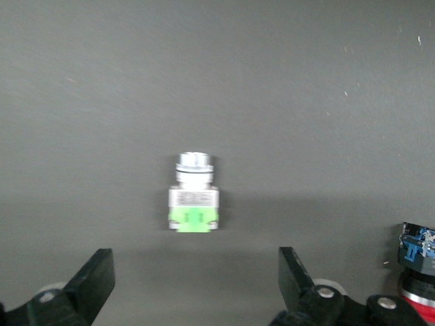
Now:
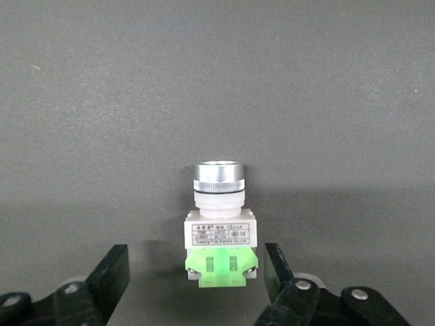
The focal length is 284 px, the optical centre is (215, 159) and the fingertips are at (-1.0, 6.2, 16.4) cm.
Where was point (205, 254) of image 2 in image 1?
[184, 211]
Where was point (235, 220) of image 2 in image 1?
[204, 190]
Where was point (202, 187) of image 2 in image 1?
[183, 168]
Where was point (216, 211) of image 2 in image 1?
[191, 184]
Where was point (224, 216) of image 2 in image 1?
[196, 188]
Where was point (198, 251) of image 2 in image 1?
[179, 209]
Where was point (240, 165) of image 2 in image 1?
[210, 156]
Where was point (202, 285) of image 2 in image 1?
[181, 230]
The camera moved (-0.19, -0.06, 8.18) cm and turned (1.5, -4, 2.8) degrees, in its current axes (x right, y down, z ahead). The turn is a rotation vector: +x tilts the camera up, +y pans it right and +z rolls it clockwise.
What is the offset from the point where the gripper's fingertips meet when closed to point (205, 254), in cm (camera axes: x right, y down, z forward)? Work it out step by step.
In image 1: (184, 211)
Lens distortion: small
Corrected for the turn = (184, 211) rotated by (-1.5, 4, -2.8) degrees = (207, 219)
Disparity in y = 219 - 254 = -35 px
Pixels from centre = 219 - 159 = 60 px
Depth = (focal length * move down - pixels from centre * move ahead) / disparity = (284 * (-0.06) - 60 * 8.18) / (-35) = (-17.04 - 490.8) / (-35) = -507.84 / (-35) = 14.5 cm
Right of the camera = (x - centre x) * depth / focal length = (205 - 215) * 14.5 / 284 = -0.5 cm
Down from the camera = (y - centre y) * depth / focal length = (254 - 159) * 14.5 / 284 = 4.9 cm
From the fingertips = (right, down, depth) - fingertips = (-0.5, 4.9, 14.5) - (-1.0, 6.2, 16.4) = (0.5, -1.3, -1.9) cm
Is that point where the fingertips would close? maybe
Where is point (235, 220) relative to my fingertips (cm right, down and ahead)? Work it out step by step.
In image 1: (204, 190)
Lens distortion: small
Corrected for the turn = (204, 190) rotated by (-1.5, 4, -2.8) degrees = (226, 198)
Disparity in y = 198 - 220 = -22 px
Pixels from centre = 198 - 159 = 39 px
Depth = (focal length * move down - pixels from centre * move ahead) / disparity = (284 * (-0.06) - 39 * 8.18) / (-22) = (-17.04 - 319.02) / (-22) = -336.06 / (-22) = 15.3 cm
Right of the camera = (x - centre x) * depth / focal length = (235 - 215) * 15.3 / 284 = 1.1 cm
Down from the camera = (y - centre y) * depth / focal length = (220 - 159) * 15.3 / 284 = 3.3 cm
From the fingertips = (right, down, depth) - fingertips = (1.1, 3.3, 15.3) - (-1.0, 6.2, 16.4) = (2.1, -2.9, -1.1) cm
Is that point where the fingertips would close? no
